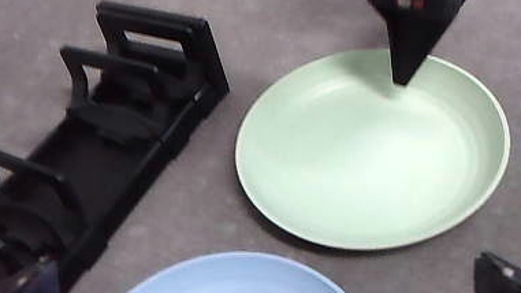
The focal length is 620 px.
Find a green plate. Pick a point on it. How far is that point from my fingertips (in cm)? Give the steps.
Where the fingertips would meet: at (267, 277), depth ~ 13.3 cm
Green plate: at (356, 160), depth ~ 47.6 cm
Ahead = object depth - fingertip depth = 47.6 - 13.3 = 34.3 cm
Right of the fingertips ~ 6.8 cm
Down from the fingertips ~ -2.0 cm
Total distance = sqrt(ahead**2 + right**2 + down**2) = sqrt(34.3**2 + 6.8**2 + (-2.0)**2) = 35.0 cm
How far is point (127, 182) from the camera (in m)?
0.48
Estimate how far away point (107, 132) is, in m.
0.54
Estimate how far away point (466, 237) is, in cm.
41.5
